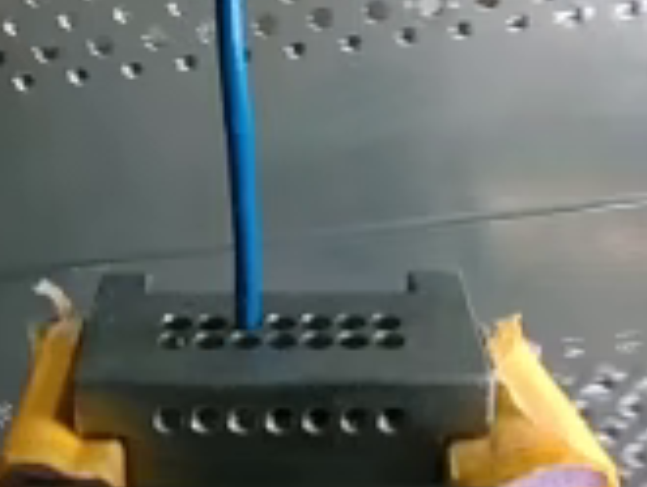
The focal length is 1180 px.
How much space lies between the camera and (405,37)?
1.408ft

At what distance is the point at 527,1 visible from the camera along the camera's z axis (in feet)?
1.39

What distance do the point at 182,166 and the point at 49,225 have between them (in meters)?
0.06

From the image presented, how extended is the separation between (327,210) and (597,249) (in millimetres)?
102

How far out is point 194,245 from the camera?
0.44m

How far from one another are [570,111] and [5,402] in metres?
0.24

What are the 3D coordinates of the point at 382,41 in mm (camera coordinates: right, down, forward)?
(21, -73, 425)

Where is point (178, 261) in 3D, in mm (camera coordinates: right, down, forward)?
(-54, 7, 440)

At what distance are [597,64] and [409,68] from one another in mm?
68

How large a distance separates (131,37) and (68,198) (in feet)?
0.21

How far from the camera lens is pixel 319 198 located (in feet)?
1.44

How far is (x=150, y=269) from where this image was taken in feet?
1.45

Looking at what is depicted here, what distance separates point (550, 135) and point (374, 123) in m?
0.07

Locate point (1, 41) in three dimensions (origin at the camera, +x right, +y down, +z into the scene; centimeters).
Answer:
(-11.6, -7.3, 41.8)

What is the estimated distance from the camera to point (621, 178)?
44.1 centimetres

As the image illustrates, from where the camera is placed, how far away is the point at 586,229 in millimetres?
445

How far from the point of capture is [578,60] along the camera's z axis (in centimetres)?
43.0

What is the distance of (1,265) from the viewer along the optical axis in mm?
437
